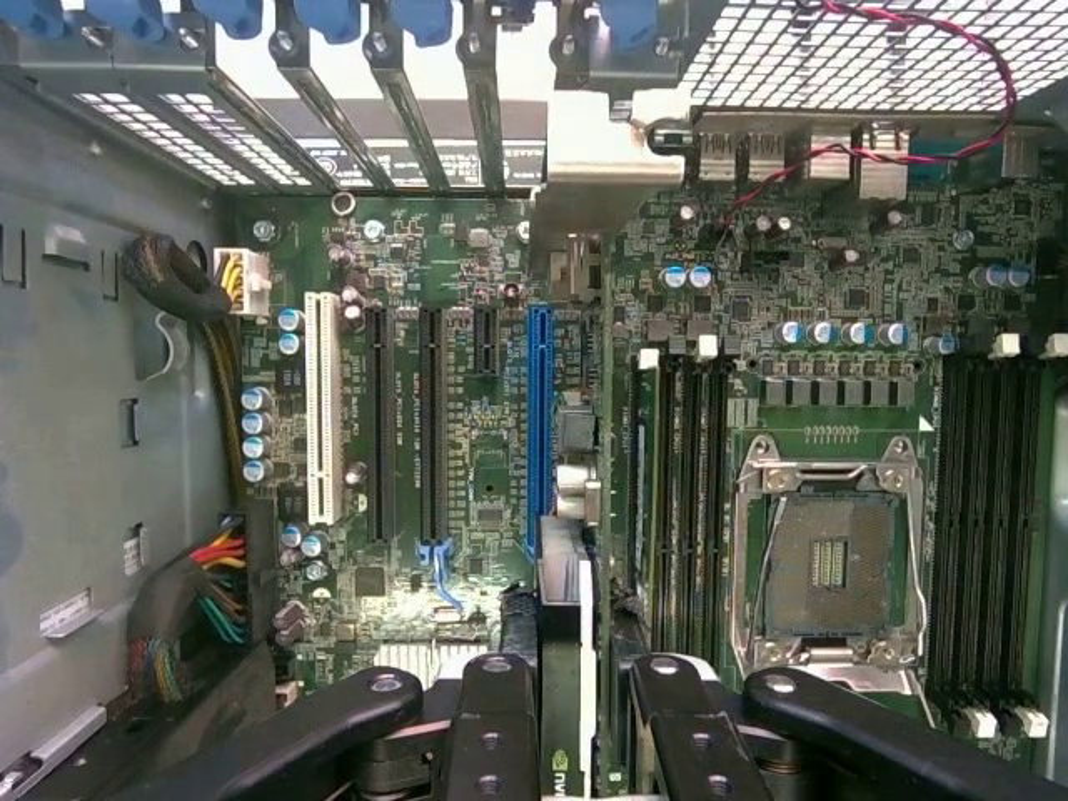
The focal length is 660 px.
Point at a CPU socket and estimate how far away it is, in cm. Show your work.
Location: (828, 601)
Edge pixels: (731, 562), (916, 562)
Apparent size = 916 - 731 = 185 px
Real size ≈ 7.5 cm
Depth = focal length × real size / apparent size = 660 × 7.5 / 185 = 26.8 cm
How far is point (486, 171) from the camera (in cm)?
22.4
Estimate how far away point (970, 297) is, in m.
0.256
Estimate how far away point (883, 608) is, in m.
0.263
